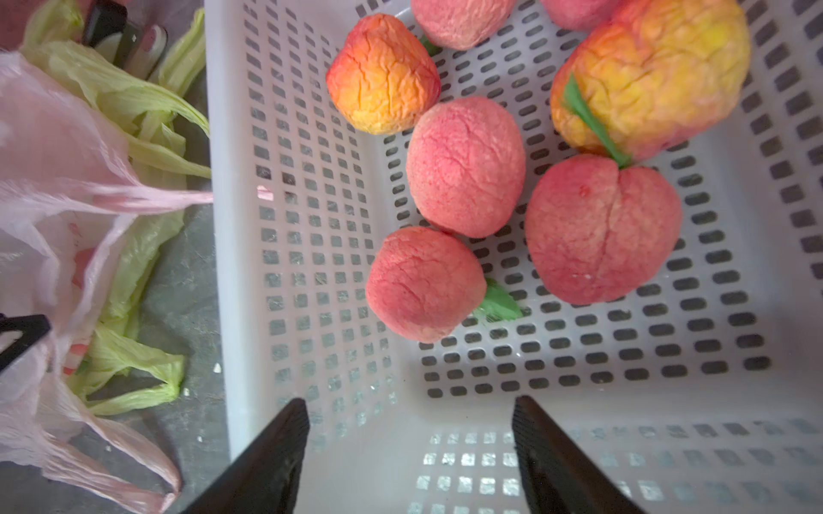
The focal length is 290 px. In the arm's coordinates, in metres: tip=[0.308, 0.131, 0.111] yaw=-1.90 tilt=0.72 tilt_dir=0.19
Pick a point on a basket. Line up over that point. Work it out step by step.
Basket: at (231, 267)
Spot straight below the gripper: (469, 359)
Offset right in the picture ~ -0.082 m
Offset up in the picture ~ 0.048 m
Picture right, in the arm's axes = (cos(yaw), sin(yaw)) = (cos(-1.90), sin(-1.90)) = (-0.323, -0.946)
Picture up, in the arm's axes = (-sin(yaw), cos(yaw)) = (0.946, -0.323)
Move = offset right * picture right + offset up * picture up = -0.082 * (-0.323, -0.946) + 0.048 * (0.946, -0.323) = (0.072, 0.062) m
Goal = tip + move = (0.308, 0.131) + (0.072, 0.062) = (0.380, 0.193) m
Length of the move = sqrt(0.072**2 + 0.062**2) = 0.095 m
Lined up before the move (within 0.02 m)? 0.095 >= 0.02, so no
